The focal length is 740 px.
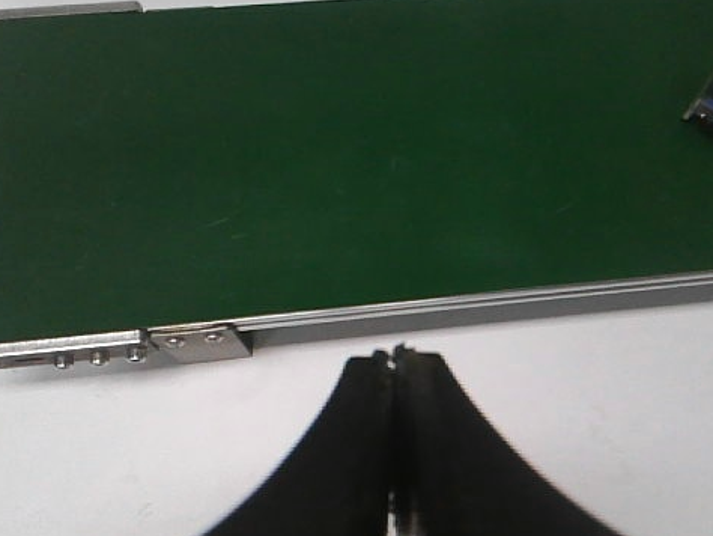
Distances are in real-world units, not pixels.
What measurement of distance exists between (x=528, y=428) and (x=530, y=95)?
160 millimetres

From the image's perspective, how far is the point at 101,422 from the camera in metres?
0.361

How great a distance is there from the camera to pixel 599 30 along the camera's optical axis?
34.1 cm

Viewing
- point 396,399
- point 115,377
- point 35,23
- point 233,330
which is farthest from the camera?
point 115,377

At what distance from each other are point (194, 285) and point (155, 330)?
23 mm

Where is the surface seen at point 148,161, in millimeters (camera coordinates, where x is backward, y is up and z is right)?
(-323, 46, -90)

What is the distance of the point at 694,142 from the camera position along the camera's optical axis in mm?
325

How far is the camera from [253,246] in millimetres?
313

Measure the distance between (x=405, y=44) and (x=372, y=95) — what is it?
3.1 centimetres

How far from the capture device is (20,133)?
0.326 m

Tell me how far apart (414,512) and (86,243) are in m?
0.256

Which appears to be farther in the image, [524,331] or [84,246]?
[524,331]

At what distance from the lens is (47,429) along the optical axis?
1.181 feet

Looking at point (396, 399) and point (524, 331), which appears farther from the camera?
point (524, 331)

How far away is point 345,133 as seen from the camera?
1.074ft

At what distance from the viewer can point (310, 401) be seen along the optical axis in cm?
36.5

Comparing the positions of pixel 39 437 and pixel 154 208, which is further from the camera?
pixel 39 437

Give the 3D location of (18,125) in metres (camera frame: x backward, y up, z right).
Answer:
(-0.327, 0.062, -0.146)

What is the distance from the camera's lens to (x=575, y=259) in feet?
1.019

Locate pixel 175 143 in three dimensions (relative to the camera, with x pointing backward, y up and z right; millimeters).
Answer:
(-326, 55, -79)

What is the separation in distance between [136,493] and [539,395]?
19.6 centimetres

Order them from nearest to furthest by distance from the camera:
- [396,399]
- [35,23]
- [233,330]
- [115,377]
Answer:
[396,399], [233,330], [35,23], [115,377]

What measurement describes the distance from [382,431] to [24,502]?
31.1cm
